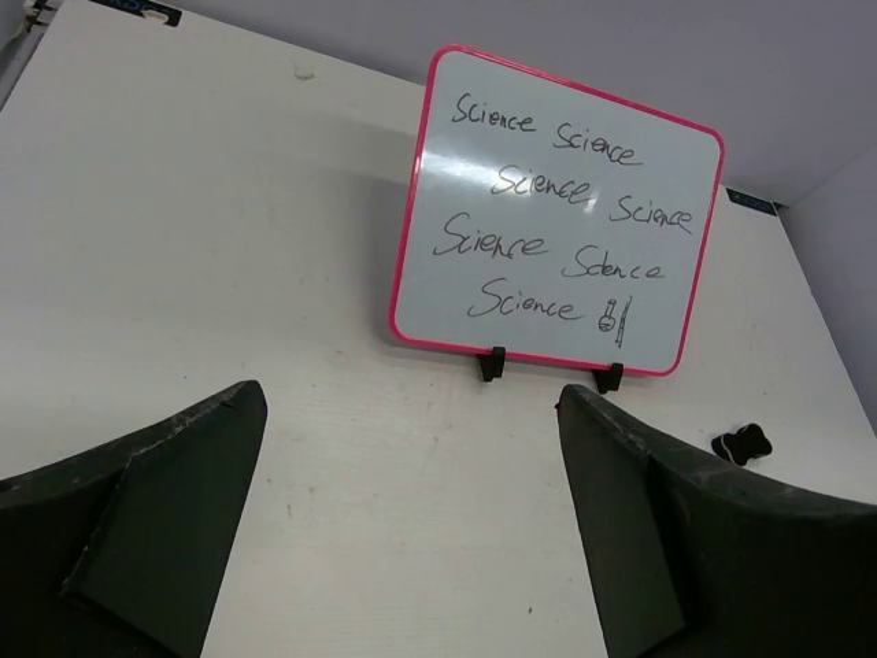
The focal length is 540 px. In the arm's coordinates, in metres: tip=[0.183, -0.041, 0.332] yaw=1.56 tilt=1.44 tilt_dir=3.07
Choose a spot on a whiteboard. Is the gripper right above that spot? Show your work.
Whiteboard: at (562, 198)
Where the gripper would land: (263, 560)
Error right in the picture ≈ 0.223 m
Error up in the picture ≈ 0.333 m
Picture right, in the arm's axes = (cos(yaw), sin(yaw)) = (cos(1.56), sin(1.56)) = (0.011, 1.000)
Picture up, in the arm's axes = (-sin(yaw), cos(yaw)) = (-1.000, 0.011)
Move = error right · picture right + error up · picture up = 0.223 · (0.011, 1.000) + 0.333 · (-1.000, 0.011) = (-0.331, 0.227) m
Target = tip + move = (0.183, -0.041) + (-0.331, 0.227) = (-0.148, 0.186) m
Length of the move = √((-0.331)² + 0.227²) = 0.401 m
Lined up (within 0.02 m)? 0.401 ≥ 0.02, so no
